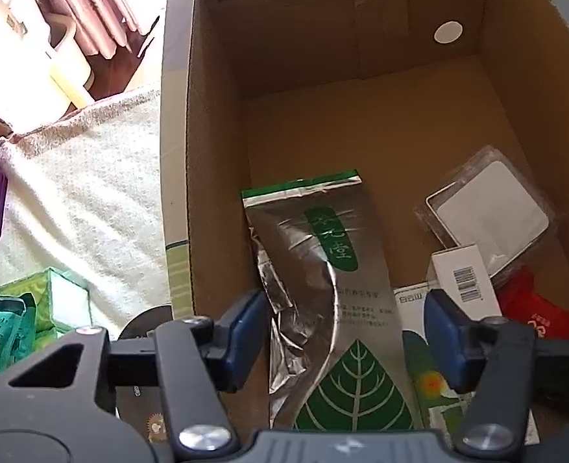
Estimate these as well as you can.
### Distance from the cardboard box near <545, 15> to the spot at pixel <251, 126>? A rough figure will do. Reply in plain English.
It comes to 24cm.

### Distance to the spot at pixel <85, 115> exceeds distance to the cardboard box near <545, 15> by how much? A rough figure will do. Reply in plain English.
Roughly 59cm farther from the camera.

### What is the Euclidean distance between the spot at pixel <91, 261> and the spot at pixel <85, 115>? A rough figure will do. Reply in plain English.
29cm or so.

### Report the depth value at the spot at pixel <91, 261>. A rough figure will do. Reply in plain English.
Roughly 70cm from the viewpoint.

